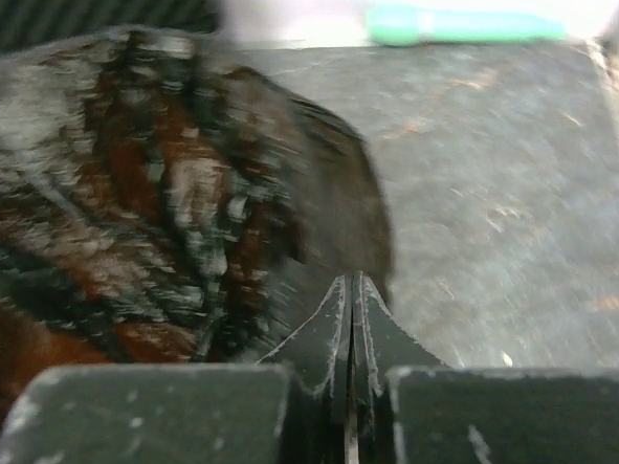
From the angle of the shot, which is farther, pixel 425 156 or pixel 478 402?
pixel 425 156

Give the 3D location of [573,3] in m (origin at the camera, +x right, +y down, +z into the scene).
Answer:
(0.305, -0.264, 0.491)

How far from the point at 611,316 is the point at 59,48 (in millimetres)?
473

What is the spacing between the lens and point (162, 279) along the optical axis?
0.305 meters

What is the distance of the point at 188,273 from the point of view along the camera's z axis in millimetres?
305

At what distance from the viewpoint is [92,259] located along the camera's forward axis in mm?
300

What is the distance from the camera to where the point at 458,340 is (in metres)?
0.407

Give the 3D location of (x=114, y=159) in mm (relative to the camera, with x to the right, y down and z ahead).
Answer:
(-115, -43, 283)

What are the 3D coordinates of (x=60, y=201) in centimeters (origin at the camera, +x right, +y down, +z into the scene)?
(-14.2, -1.7, 27.5)

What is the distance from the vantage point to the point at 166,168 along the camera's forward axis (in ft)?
0.968

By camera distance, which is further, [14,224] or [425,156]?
[425,156]

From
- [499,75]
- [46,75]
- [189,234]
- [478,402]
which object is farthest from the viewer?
[499,75]

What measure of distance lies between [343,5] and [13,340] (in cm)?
46.8

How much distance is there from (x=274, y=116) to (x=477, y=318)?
29.2 centimetres

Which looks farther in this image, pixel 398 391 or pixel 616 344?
pixel 616 344

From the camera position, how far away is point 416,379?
0.033 metres

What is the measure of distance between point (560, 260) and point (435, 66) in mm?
268

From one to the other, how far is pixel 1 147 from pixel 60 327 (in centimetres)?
11.2

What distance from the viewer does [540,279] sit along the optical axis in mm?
416

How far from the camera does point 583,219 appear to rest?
16.99 inches

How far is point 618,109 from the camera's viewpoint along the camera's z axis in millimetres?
479

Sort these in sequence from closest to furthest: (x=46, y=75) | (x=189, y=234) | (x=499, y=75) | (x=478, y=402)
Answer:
(x=478, y=402)
(x=46, y=75)
(x=189, y=234)
(x=499, y=75)

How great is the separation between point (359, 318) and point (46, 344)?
0.261m
